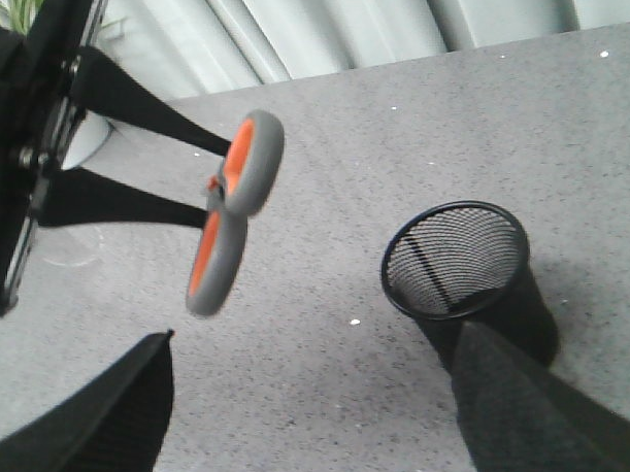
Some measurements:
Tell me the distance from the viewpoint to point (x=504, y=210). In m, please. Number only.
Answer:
0.301
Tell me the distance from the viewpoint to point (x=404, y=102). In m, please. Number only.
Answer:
0.608
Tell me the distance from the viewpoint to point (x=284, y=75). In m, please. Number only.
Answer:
0.815
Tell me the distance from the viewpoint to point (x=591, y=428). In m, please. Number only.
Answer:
0.072
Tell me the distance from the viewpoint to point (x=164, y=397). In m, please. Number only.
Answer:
0.105
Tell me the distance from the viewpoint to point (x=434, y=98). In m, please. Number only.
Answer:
0.583
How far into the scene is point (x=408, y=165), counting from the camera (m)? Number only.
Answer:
0.529
